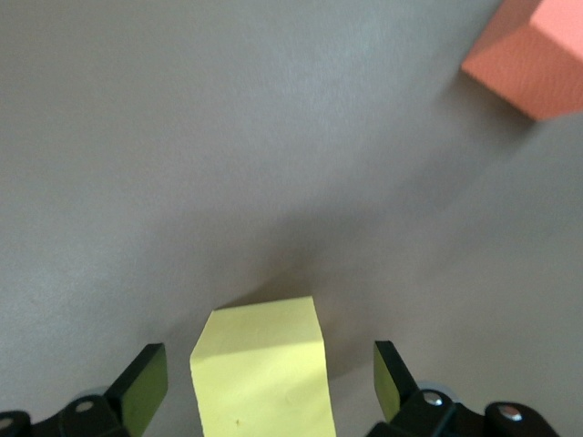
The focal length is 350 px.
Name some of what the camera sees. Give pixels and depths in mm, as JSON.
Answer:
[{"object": "yellow block", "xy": [262, 371], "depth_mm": 167}, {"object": "orange block", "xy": [534, 59], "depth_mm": 169}]

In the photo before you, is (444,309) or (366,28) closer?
(366,28)

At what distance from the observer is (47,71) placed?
0.196m

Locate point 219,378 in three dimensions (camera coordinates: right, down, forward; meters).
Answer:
(-0.035, 0.075, 0.166)

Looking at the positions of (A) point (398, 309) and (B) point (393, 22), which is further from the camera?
(A) point (398, 309)

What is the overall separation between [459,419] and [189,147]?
0.180 metres

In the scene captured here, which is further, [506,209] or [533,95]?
[506,209]

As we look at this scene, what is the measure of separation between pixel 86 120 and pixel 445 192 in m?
0.216

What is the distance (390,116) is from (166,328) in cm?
18.7

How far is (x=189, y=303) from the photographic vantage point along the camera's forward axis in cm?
21.6

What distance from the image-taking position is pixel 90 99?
0.199 m

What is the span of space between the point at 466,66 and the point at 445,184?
6.8 centimetres

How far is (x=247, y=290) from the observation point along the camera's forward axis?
8.54 inches

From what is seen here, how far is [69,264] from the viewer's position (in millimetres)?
209

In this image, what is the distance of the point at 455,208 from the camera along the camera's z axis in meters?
0.216

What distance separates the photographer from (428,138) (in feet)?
0.691

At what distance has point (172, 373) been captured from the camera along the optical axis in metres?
0.220

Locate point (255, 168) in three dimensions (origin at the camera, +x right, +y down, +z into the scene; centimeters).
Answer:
(-2.2, -3.0, 20.8)
